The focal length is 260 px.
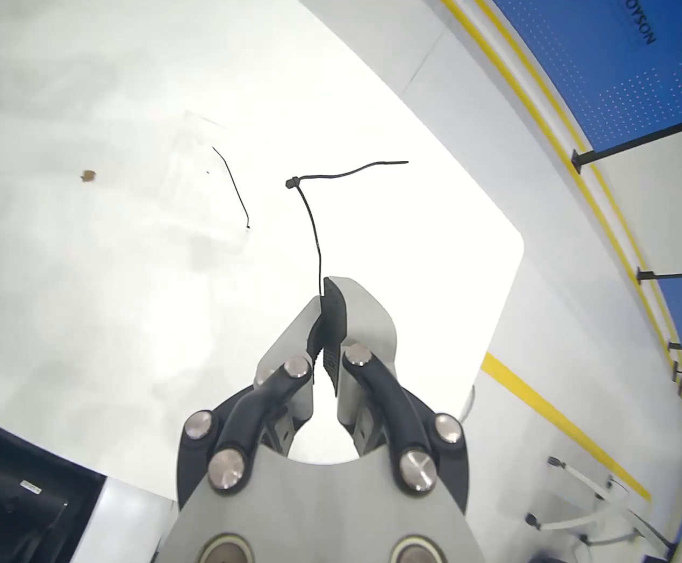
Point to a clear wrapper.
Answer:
[212, 190]

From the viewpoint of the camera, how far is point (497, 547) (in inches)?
53.86

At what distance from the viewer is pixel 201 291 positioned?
270 mm

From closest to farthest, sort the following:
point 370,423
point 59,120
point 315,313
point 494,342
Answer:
point 370,423 < point 315,313 < point 59,120 < point 494,342

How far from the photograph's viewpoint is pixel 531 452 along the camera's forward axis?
60.96 inches

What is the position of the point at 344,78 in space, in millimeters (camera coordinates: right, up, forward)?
(3, 287, 361)

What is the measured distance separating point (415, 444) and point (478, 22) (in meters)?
2.396

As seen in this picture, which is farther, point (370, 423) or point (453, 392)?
point (453, 392)

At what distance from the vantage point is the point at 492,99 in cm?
161.9

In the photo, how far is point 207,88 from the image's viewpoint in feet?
0.921

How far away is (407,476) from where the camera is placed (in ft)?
0.180

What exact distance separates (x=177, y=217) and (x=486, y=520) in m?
1.964

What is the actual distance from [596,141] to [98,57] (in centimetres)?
266.0

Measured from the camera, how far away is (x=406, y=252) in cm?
39.0

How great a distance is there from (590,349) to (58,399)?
9.261 feet

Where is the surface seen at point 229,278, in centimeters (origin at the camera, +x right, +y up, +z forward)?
(-12.6, -0.1, 28.2)

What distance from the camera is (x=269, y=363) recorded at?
0.285 ft

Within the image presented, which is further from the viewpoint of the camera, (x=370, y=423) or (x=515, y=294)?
(x=515, y=294)

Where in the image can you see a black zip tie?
(313, 222)
